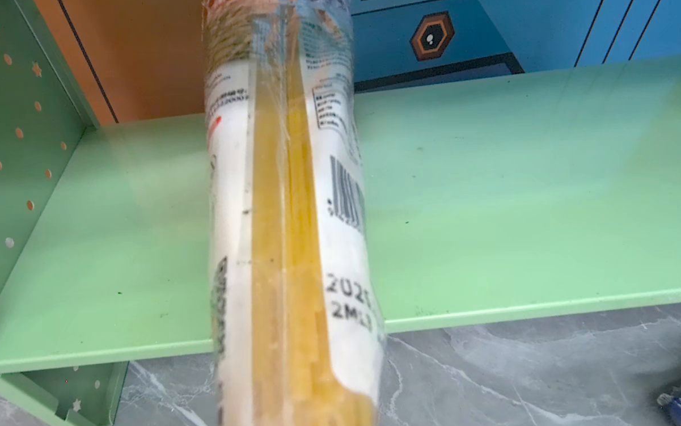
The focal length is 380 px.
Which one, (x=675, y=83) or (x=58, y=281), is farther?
(x=675, y=83)

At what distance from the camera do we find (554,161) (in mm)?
254

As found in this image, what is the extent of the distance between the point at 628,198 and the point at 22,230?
1.160 ft

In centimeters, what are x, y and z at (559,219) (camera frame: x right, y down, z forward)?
(11.7, 0.4, 22.1)

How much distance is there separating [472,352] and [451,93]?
18.8 cm

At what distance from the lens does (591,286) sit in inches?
7.55

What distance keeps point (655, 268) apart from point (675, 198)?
0.055 metres

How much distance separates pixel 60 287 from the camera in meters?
0.193

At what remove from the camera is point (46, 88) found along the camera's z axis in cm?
25.8

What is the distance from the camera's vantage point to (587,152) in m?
0.260

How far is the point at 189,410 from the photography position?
10.54 inches

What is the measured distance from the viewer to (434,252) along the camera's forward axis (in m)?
0.206

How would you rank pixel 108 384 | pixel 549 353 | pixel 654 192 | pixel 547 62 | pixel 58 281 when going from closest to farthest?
pixel 58 281 → pixel 654 192 → pixel 108 384 → pixel 549 353 → pixel 547 62

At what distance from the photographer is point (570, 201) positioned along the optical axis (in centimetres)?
23.0

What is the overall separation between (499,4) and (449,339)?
32.0cm

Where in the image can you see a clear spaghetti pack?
(293, 244)

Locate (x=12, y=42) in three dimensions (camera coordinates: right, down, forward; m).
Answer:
(-0.209, -0.101, 0.231)
